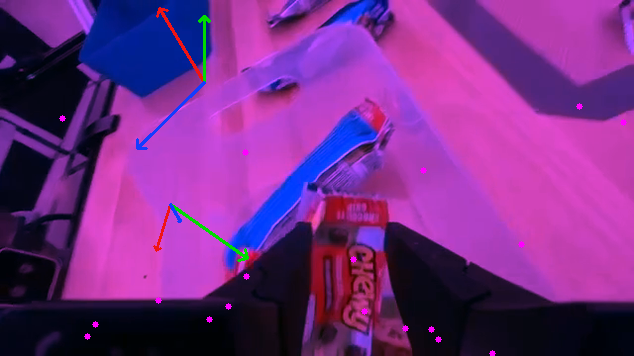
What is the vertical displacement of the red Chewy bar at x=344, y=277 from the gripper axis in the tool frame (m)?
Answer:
0.011 metres down.
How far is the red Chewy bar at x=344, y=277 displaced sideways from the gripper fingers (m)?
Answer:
0.002 metres to the left.
